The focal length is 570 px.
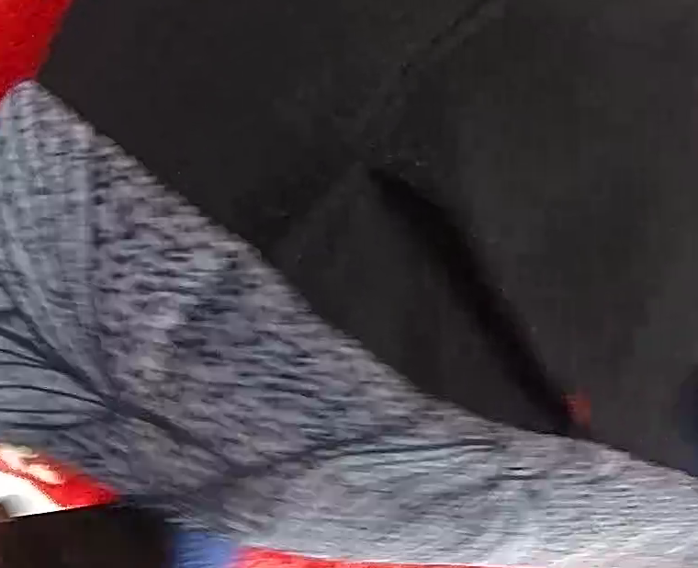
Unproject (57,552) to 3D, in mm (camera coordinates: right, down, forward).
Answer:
(-40, 35, 61)

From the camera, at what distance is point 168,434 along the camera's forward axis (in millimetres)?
72

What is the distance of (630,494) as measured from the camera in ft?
0.39

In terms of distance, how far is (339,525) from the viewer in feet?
0.29

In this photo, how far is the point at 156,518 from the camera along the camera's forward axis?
0.246 ft

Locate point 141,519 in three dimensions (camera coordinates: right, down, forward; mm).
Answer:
(-31, 34, 73)

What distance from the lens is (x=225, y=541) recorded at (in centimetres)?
8.0

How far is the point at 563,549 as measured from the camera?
0.383 feet

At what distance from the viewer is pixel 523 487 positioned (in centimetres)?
10.2

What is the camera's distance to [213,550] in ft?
0.26

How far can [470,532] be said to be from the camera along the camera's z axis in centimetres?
10.0
